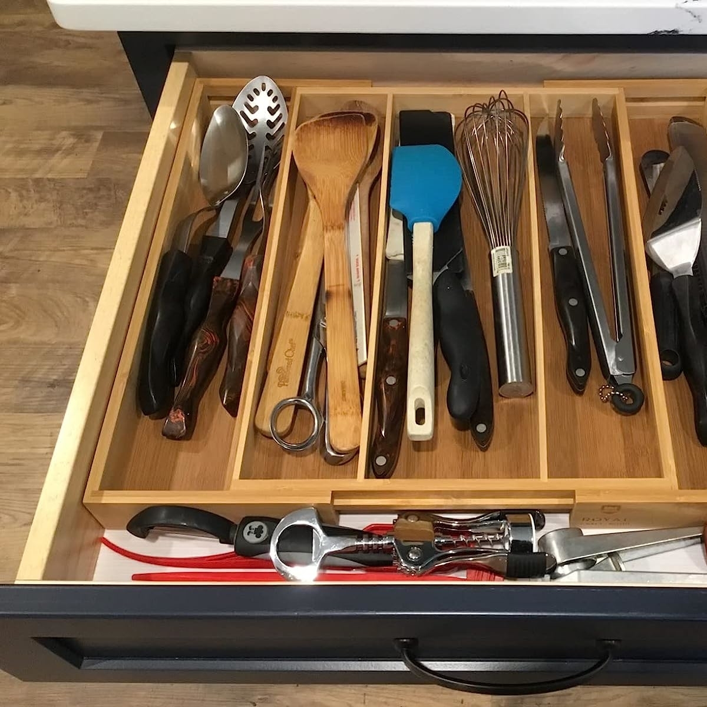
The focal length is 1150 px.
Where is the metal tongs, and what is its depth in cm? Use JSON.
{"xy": [598, 320], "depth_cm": 93.5}
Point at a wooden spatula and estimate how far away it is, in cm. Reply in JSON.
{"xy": [334, 195], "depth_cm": 98.5}
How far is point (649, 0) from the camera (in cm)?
91.4
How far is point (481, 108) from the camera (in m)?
1.057
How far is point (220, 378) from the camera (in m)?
0.944
